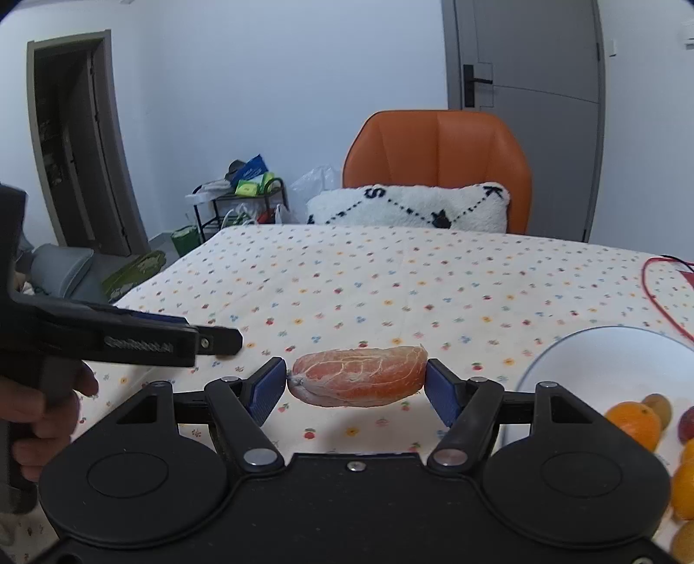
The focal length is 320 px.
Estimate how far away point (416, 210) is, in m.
0.727
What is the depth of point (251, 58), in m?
1.561
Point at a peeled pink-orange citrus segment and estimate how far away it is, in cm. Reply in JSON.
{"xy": [358, 381], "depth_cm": 12.3}
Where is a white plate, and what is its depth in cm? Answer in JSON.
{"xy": [607, 360], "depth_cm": 16.9}
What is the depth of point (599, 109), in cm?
117.6
